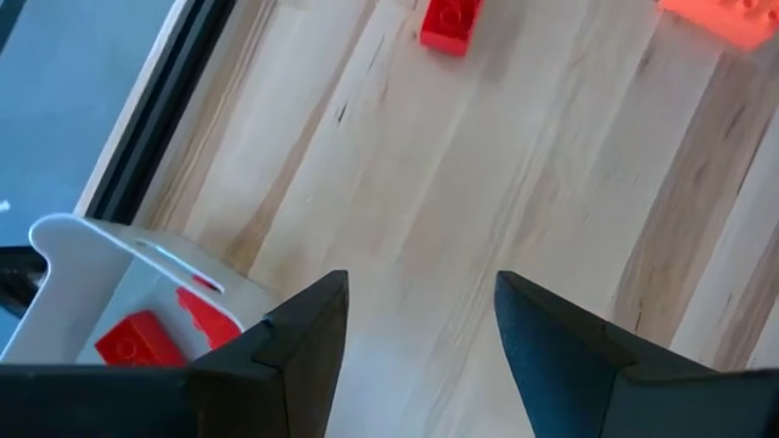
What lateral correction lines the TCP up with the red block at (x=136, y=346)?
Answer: left by 17.5 cm
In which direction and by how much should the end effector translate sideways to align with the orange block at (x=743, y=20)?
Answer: right by 19.9 cm
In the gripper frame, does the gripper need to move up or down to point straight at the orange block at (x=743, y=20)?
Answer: up
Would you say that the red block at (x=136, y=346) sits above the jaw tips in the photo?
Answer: no
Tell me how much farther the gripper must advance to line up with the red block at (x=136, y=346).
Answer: 11.2 cm
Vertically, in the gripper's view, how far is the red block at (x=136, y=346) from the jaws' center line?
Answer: down by 10.5 cm
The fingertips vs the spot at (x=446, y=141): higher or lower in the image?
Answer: lower
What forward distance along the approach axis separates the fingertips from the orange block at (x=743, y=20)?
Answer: 16.5 cm
